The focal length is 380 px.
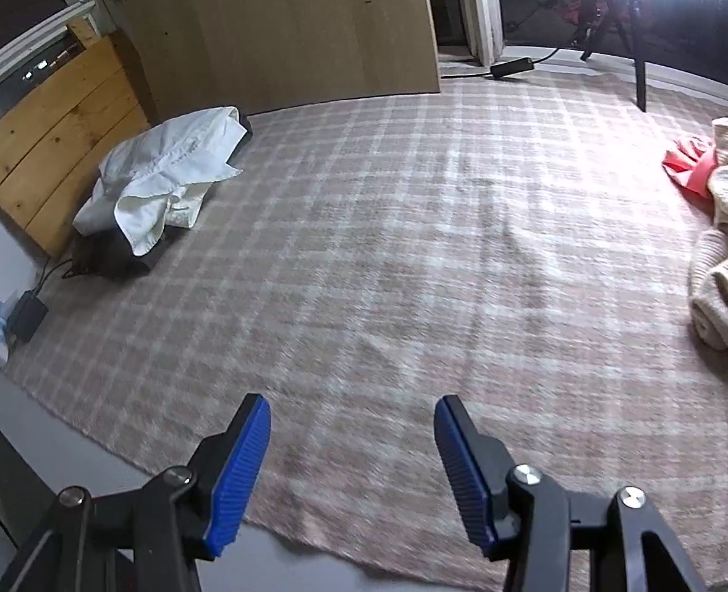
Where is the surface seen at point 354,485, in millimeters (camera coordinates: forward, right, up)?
(223, -5, -121)

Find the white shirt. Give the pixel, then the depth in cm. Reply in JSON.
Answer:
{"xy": [164, 175], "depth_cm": 39.7}

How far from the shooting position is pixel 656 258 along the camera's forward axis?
264 mm

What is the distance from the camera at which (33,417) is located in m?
0.32

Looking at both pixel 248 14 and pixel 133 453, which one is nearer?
pixel 133 453

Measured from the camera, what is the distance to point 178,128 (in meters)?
0.46

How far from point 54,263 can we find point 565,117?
2.718 ft

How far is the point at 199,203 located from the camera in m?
0.44

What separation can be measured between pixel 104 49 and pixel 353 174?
2.152 feet

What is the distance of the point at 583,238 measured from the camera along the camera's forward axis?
0.30m

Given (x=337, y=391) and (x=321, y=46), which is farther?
(x=321, y=46)

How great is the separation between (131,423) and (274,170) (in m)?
0.34

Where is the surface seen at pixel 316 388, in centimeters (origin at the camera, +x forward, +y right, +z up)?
(27.1, -3.4, -6.7)

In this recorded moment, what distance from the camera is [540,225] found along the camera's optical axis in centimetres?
31.4

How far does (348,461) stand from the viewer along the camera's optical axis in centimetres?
23.3

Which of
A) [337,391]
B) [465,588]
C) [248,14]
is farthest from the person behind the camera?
[248,14]

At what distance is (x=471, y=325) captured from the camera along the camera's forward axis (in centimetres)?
27.3

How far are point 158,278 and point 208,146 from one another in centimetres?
18.9
